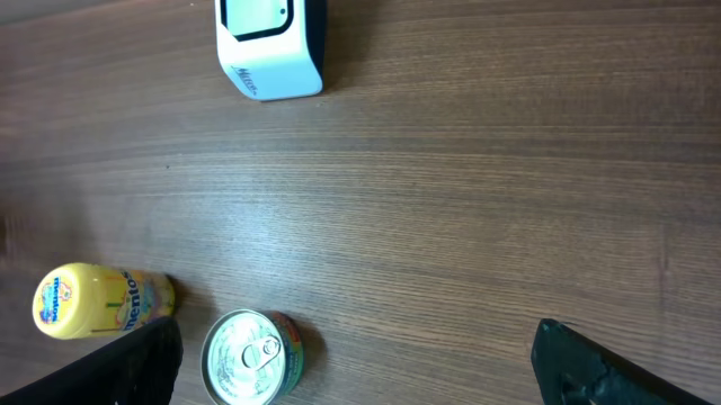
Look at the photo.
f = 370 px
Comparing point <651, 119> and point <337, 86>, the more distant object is point <337, 86>.
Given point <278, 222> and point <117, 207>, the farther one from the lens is point <117, 207>.
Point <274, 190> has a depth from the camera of 13.6 inches.
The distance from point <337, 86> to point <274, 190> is 4.6 inches.
